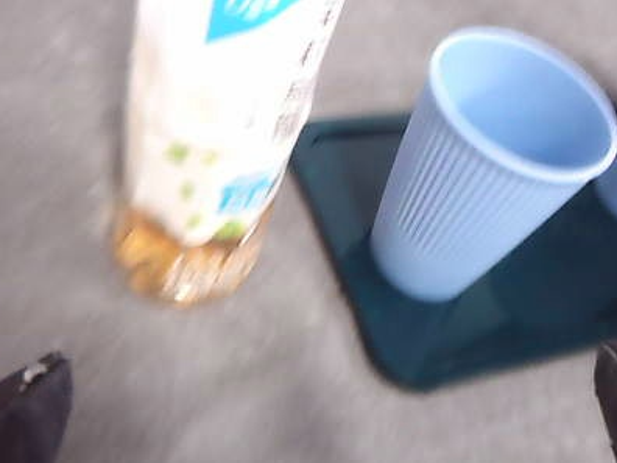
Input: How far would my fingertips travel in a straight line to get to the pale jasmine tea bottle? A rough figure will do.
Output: 4 inches
